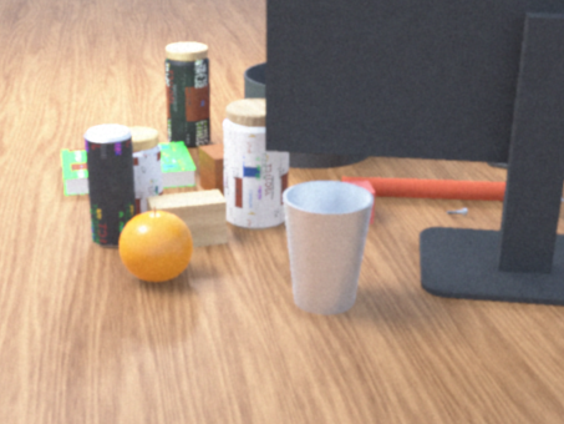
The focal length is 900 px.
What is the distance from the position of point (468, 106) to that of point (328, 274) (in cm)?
23.3

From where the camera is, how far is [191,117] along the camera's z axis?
1.352 m

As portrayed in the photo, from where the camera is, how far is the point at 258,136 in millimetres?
1041

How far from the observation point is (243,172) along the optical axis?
1.060 metres

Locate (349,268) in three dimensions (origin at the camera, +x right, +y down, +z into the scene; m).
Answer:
(0.066, 0.055, 0.882)

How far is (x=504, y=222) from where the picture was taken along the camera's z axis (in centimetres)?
95.4

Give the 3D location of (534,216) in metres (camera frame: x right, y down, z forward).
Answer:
(0.264, 0.005, 0.947)

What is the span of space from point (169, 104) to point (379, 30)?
0.510 meters

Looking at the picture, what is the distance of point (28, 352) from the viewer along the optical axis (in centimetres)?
82.5

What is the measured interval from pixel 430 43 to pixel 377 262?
0.819 ft

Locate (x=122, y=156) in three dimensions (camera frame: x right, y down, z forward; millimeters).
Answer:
(-176, -61, 997)

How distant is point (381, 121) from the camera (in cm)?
95.6

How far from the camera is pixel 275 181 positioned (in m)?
1.070

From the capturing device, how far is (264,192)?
106.9 centimetres

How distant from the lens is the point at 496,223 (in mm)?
1121
